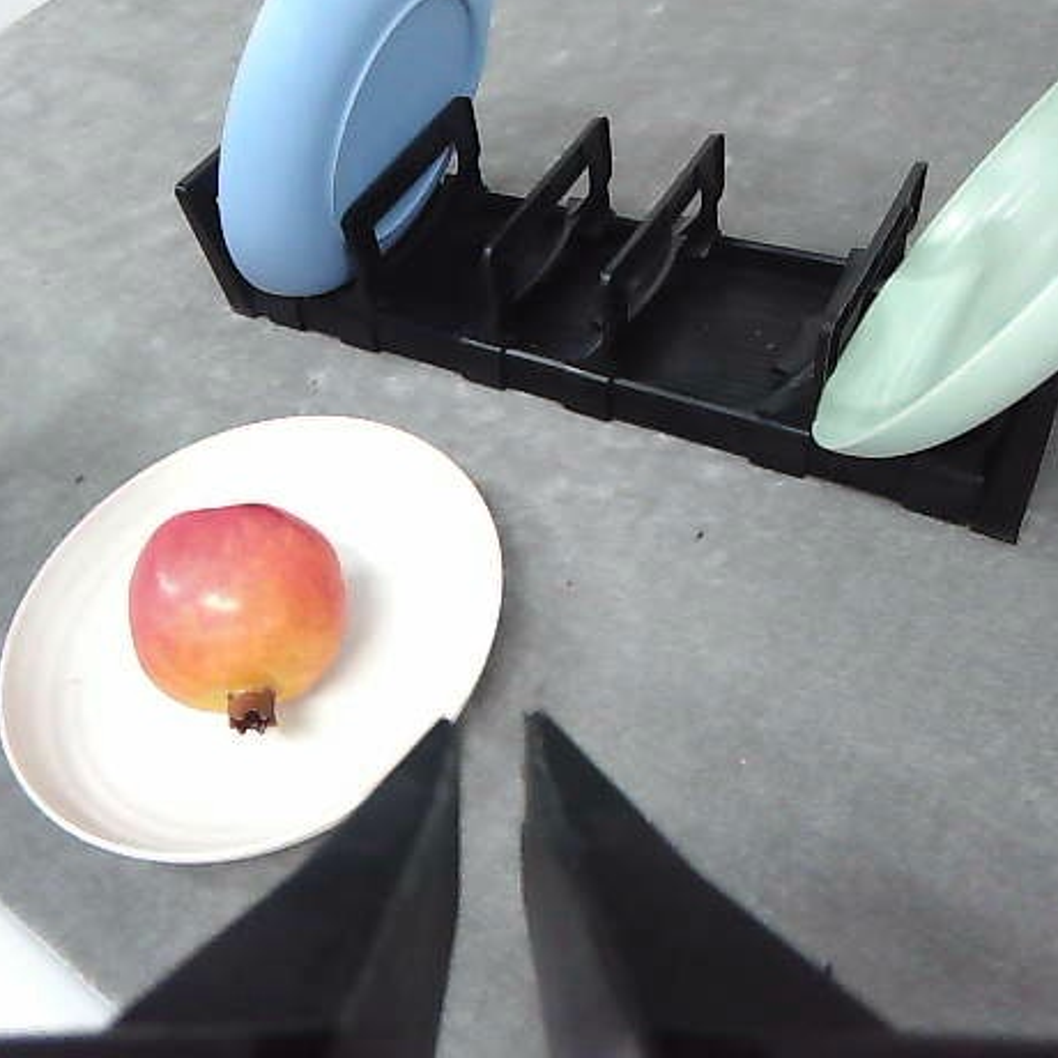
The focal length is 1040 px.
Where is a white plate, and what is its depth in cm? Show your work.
Pixel: (143, 776)
Edges: (49, 815), (446, 459)
Apparent span = √((446 − 49)² + (815 − 459)²) = 533 px
Physical span ≈ 20.2 cm
Depth = focal length × physical span / apparent span = 1040 × 20.2 / 533 = 39.4 cm
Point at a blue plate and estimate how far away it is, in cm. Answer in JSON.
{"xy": [364, 44], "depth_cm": 41.8}
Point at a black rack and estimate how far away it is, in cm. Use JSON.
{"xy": [665, 323], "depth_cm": 49.3}
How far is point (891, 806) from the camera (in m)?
0.34
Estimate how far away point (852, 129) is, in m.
0.57
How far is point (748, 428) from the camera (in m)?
0.43
